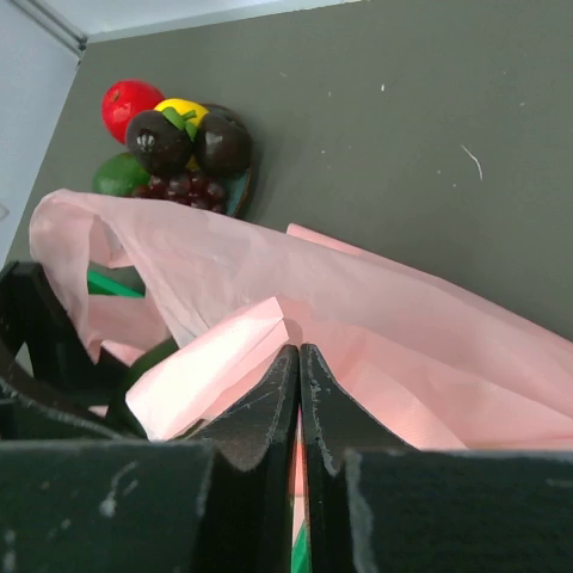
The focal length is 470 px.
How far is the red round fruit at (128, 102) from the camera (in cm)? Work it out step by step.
Real size ≈ 6.8 cm
Opposite edges: (107, 127), (146, 82)
Size in the image = √((146 − 107)² + (127 − 82)²) = 60 px
Distance = focal length × real size ÷ size in the image = 470 × 6.8 ÷ 60 = 53.3 cm
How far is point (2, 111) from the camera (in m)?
0.754
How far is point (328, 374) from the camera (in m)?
0.115
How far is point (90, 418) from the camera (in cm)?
25.2
